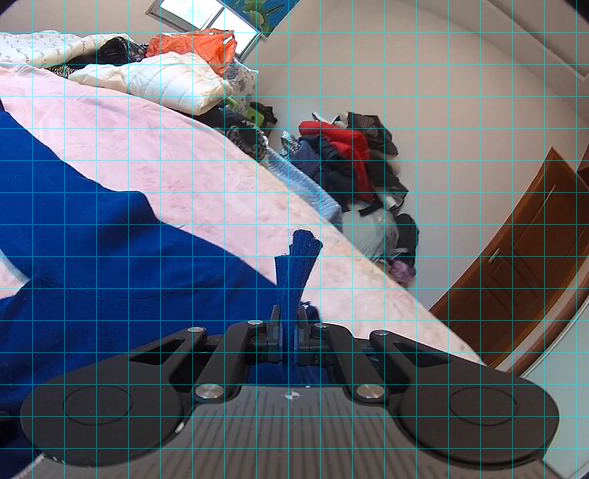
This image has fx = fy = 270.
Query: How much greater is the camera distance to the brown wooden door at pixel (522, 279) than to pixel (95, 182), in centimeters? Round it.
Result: 145 centimeters
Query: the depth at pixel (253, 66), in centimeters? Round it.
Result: 230 centimeters
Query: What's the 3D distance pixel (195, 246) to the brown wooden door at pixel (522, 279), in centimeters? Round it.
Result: 249 centimeters
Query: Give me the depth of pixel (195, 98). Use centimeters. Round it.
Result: 64 centimeters
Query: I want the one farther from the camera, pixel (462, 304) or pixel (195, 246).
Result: pixel (462, 304)
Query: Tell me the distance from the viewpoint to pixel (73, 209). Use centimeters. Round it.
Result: 18 centimeters
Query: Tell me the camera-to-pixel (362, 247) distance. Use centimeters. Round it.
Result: 178 centimeters
